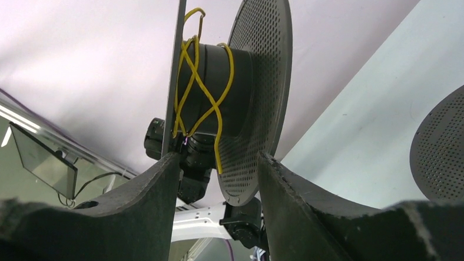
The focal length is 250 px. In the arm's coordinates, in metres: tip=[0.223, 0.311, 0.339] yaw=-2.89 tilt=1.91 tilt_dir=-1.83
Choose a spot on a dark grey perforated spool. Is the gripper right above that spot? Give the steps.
Dark grey perforated spool: pixel (437, 157)
Going straight down, the gripper lands: below the image
Gap right in the image ≈ 0.104 m
Gap up in the image ≈ 0.138 m
Image right, in the arm's axes = (cos(yaw), sin(yaw)) = (cos(-2.89), sin(-2.89)) = (-0.969, -0.249)
Image up, in the arm's axes = (-sin(yaw), cos(yaw)) = (0.249, -0.969)
Move = gap right · image right + gap up · image up = 0.104 · (-0.969, -0.249) + 0.138 · (0.249, -0.969) = (-0.066, -0.160) m
Goal = tip + move = (0.223, 0.311) + (-0.066, -0.160) = (0.157, 0.151) m
Distance to move = √((-0.066)² + (-0.160)²) = 0.173 m
Lined up (within 0.02 m)? 0.173 ≥ 0.02, so no
